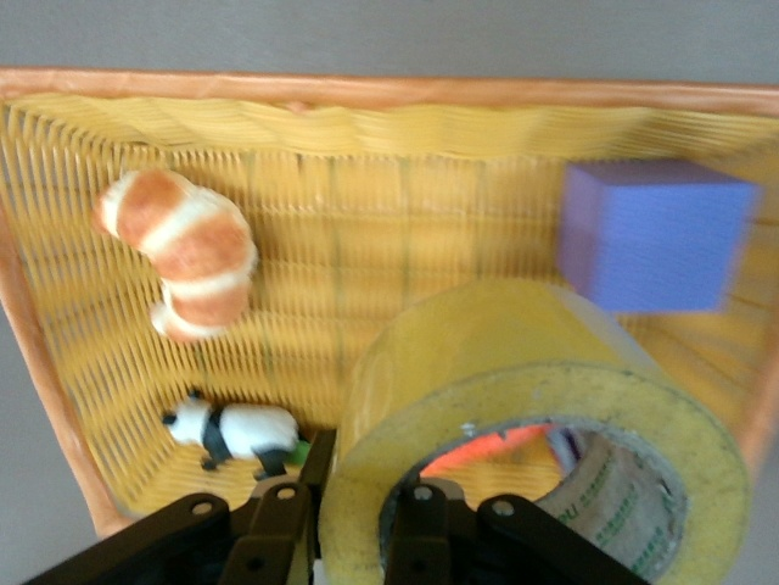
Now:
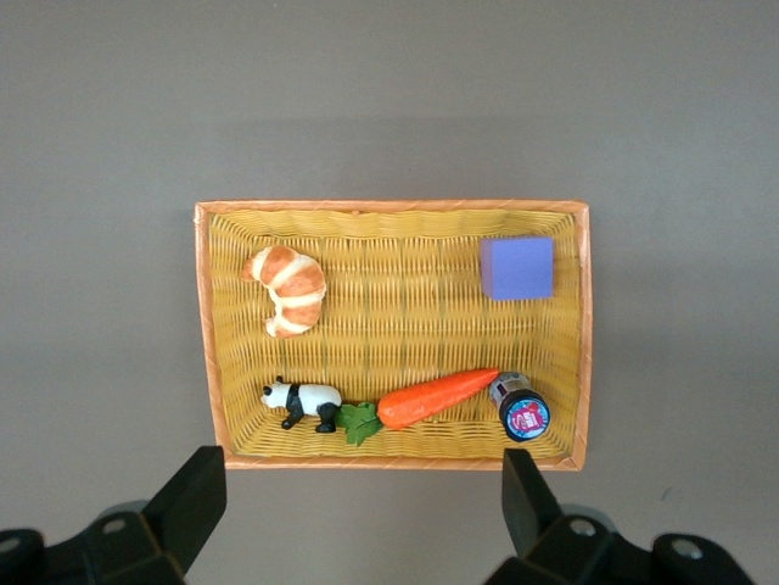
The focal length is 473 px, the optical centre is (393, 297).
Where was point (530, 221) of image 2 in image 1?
[693, 134]
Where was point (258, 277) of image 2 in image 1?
[116, 234]
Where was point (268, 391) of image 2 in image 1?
[170, 419]
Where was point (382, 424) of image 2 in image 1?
hidden
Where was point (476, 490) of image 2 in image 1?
hidden
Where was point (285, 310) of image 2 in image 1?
[174, 300]
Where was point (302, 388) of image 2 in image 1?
[227, 415]
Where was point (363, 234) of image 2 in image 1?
[326, 146]
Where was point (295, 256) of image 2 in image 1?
[184, 195]
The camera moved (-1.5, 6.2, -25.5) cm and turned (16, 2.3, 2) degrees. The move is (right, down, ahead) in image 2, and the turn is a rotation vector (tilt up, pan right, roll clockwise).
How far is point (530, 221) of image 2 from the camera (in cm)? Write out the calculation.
Match in image 1: (693, 134)
Lens distortion: small
Without the rotation = (693, 134) rotated by (-16, -2.3, -2) degrees = (648, 265)
Shift in x = 648 - 530 = 118 px
Pixels from centre = 648 - 393 = 255 px
Depth = (focal length * move right - pixels from centre * move ahead) / shift = (473 * (-1.5) - 255 * (-25.5)) / 118 = (-709.5 - (-6502.5)) / 118 = 5793 / 118 = 49.1 cm
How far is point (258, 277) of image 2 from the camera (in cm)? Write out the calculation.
Match in image 1: (116, 234)
Lens distortion: small
Without the rotation = (116, 234) rotated by (-16, -2.3, -2) degrees = (89, 377)
Shift in x = 89 - 258 = -169 px
Pixels from centre = 89 - 393 = -304 px
Depth = (focal length * move right - pixels from centre * move ahead) / shift = (473 * (-1.5) - (-304) * (-25.5)) / (-169) = (-709.5 - 7752) / (-169) = -8461.5 / (-169) = 50.1 cm
